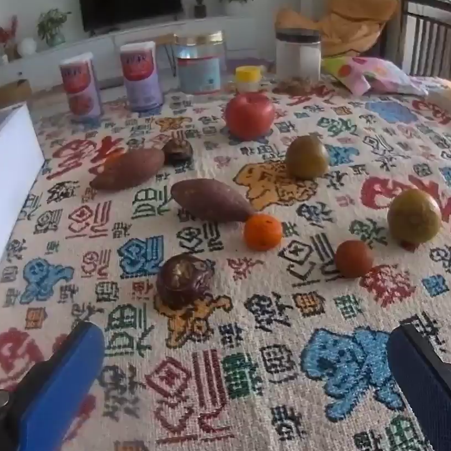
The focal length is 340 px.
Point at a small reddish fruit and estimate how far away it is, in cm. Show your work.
Location: (354, 258)
Edges: (348, 239), (359, 277)
Span in the image = sqrt((359 - 348)^2 + (277 - 239)^2) = 40 px
Actual span: about 3.2 cm
Depth = focal length * actual span / span in the image = 340 * 3.2 / 40 = 27.2 cm
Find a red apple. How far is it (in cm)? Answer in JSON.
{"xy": [249, 115], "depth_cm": 42.4}
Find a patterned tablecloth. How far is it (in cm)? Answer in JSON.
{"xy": [276, 394], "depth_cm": 20.0}
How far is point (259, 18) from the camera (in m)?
2.590
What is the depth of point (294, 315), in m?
0.245
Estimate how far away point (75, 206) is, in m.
0.362
